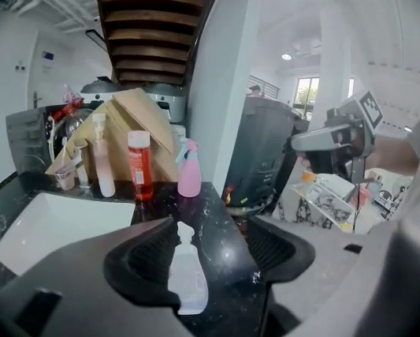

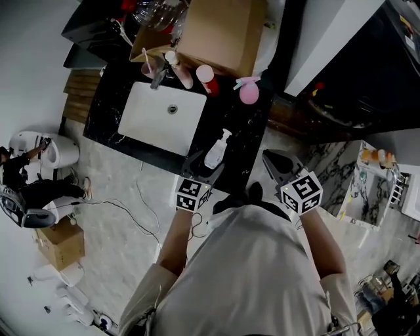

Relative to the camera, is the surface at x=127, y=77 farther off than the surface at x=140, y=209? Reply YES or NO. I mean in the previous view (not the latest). YES
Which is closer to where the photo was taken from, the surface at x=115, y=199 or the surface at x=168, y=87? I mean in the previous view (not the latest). surface at x=115, y=199
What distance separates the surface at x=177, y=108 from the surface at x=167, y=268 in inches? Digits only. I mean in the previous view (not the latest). 56.5
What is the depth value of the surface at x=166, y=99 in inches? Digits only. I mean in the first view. 44.7
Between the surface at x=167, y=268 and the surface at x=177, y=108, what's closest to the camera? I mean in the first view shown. surface at x=167, y=268
